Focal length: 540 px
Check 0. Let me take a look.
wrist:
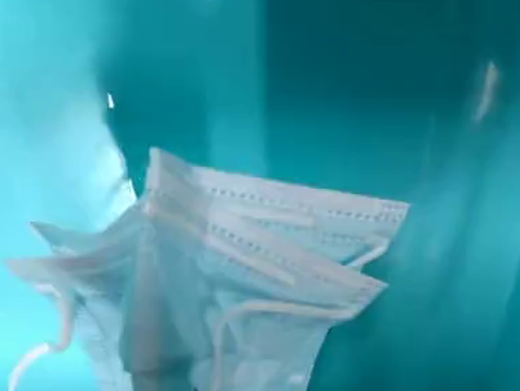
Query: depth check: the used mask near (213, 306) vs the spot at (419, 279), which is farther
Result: spot at (419, 279)
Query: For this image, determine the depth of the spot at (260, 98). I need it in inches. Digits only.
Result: 7.5
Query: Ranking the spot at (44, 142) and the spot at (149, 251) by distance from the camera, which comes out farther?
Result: spot at (44, 142)
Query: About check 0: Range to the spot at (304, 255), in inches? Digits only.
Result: 6.9
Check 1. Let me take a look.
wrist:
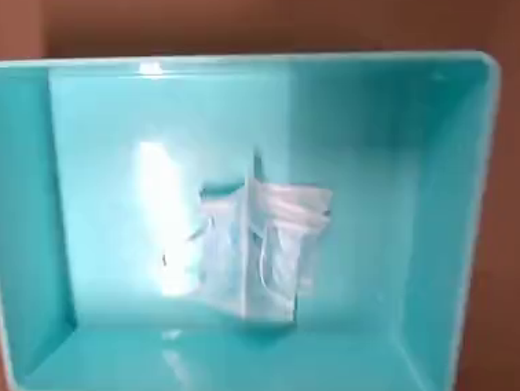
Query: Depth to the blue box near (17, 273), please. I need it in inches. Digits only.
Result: 15.2
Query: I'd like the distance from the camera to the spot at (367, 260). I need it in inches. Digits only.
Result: 17.9
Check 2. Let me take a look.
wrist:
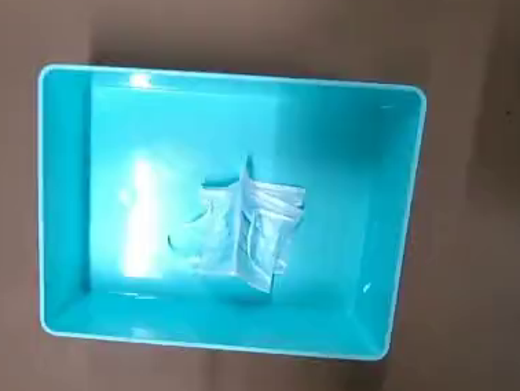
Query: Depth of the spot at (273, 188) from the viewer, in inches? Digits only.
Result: 22.2
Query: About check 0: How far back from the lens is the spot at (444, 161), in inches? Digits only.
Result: 8.0
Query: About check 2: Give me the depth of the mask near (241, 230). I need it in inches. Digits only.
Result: 22.3
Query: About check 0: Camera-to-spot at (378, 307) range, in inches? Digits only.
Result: 9.2
